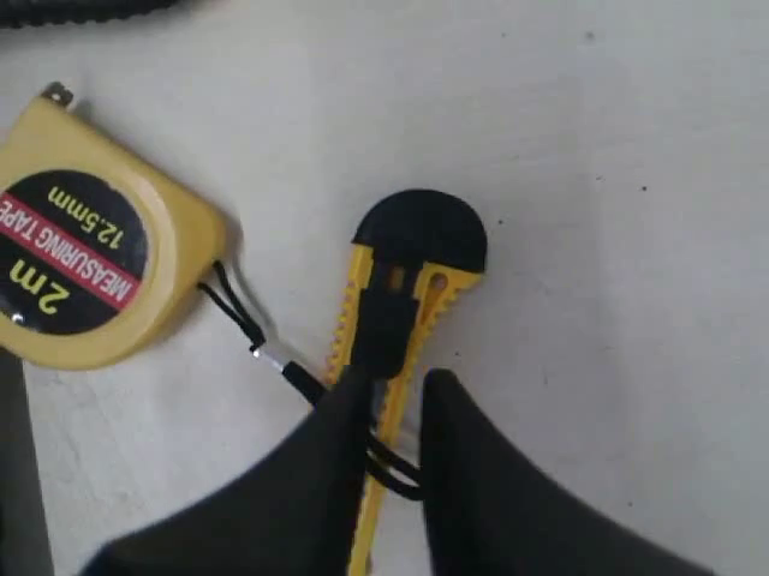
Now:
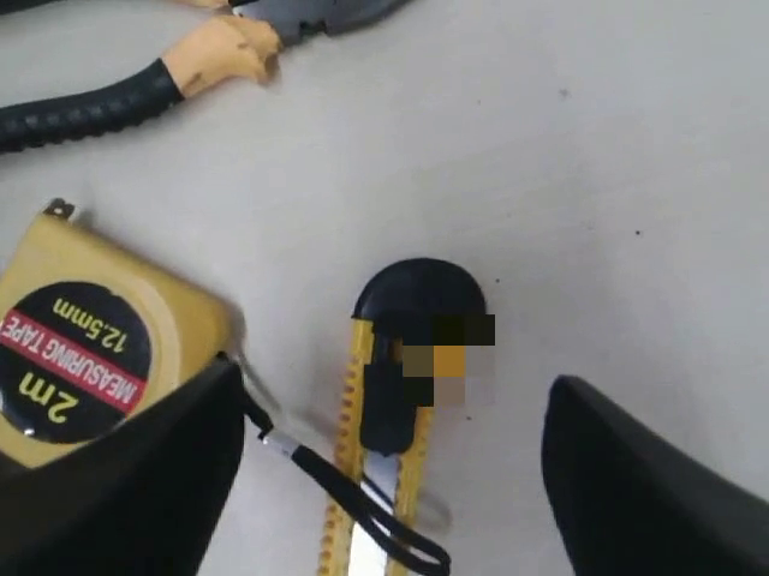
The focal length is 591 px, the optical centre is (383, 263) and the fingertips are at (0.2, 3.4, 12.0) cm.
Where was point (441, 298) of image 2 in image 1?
[443, 232]
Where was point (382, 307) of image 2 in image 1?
[383, 235]
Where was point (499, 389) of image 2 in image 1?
[489, 329]
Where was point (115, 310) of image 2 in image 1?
[113, 205]
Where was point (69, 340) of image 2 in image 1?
[63, 230]
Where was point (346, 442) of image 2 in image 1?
[336, 364]
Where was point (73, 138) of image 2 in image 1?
[76, 21]
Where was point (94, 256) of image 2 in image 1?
[92, 147]
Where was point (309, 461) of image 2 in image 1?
[298, 377]
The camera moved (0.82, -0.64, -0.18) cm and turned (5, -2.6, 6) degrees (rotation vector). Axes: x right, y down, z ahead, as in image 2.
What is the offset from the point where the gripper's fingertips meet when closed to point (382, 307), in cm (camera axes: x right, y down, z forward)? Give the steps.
Same point in image 1: (383, 235)
Lens distortion: small
Corrected for the turn = (383, 235) rotated by (-5, 2.6, -6) degrees = (410, 285)
Parallax in x = 410 - 382 = 28 px
Pixels from centre = 410 - 383 = 27 px
Depth = (focal length · move right - pixels from centre · move ahead) / parallax = (591 · 0.82 - 27 · (-0.18)) / 28 = (484.62 - (-4.86)) / 28 = 489.48 / 28 = 17.5 cm
Right of the camera = (x - centre x) · depth / focal length = (382 - 383) · 17.5 / 591 = 0.0 cm
Down from the camera = (y - centre y) · depth / focal length = (307 - 263) · 17.5 / 591 = 1.3 cm
Offset = (right, down, depth) - fingertips = (0.0, 1.3, 17.5) - (0.2, 3.4, 12.0) = (-0.2, -2.1, 5.5) cm
Is that point where the fingertips would close? no
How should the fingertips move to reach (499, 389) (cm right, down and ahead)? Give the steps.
Same point in image 1: (489, 329)
Lens distortion: small
Corrected for the turn = (489, 329) rotated by (-5, 2.6, -6) degrees = (528, 369)
Parallax in x = 528 - 499 = 29 px
Pixels from centre = 528 - 383 = 145 px
Depth = (focal length · move right - pixels from centre · move ahead) / parallax = (591 · 0.82 - 145 · (-0.18)) / 29 = (484.62 - (-26.1)) / 29 = 510.72 / 29 = 17.6 cm
Right of the camera = (x - centre x) · depth / focal length = (499 - 383) · 17.6 / 591 = 3.5 cm
Down from the camera = (y - centre y) · depth / focal length = (389 - 263) · 17.6 / 591 = 3.8 cm
Offset = (right, down, depth) - fingertips = (3.5, 3.8, 17.6) - (0.2, 3.4, 12.0) = (3.3, 0.4, 5.6) cm
Is that point where the fingertips would close? no
